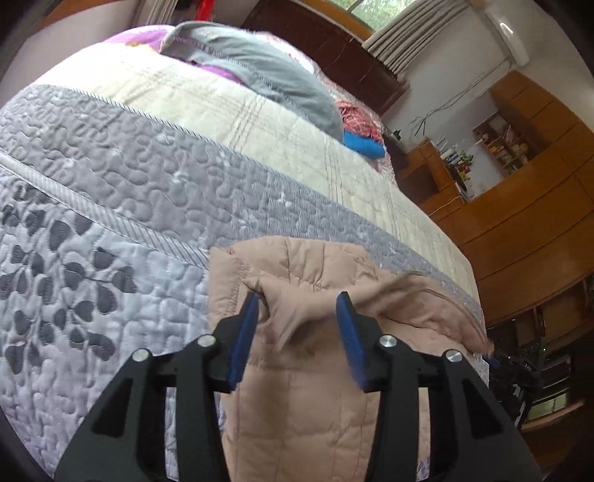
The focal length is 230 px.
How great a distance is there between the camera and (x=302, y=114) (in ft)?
1.895

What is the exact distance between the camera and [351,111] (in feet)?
4.062

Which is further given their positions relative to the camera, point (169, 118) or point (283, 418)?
point (169, 118)

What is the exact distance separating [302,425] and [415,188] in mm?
2652

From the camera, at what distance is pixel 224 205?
0.224m

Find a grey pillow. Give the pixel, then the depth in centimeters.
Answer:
[259, 70], 50.5 centimeters

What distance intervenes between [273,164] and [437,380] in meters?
0.299

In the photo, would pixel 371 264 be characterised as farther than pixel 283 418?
Yes

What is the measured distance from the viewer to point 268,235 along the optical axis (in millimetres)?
241

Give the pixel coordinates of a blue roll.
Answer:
(362,147)

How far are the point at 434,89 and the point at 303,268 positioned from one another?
111.29 inches

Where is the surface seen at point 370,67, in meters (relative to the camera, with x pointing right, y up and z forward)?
(0.715, 1.769, 1.690)

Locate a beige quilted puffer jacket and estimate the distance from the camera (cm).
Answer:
(307, 370), 16.1 cm

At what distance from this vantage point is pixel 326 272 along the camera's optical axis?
23.2 cm

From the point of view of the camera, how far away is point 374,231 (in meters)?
0.366

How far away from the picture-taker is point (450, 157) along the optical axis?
2237mm

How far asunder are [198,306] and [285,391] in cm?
9.6

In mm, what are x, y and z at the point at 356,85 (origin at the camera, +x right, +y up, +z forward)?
(584, 1627, 1869)

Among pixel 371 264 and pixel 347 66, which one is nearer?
pixel 371 264

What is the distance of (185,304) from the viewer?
162mm

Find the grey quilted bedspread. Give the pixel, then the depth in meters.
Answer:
(111,230), 0.144 meters
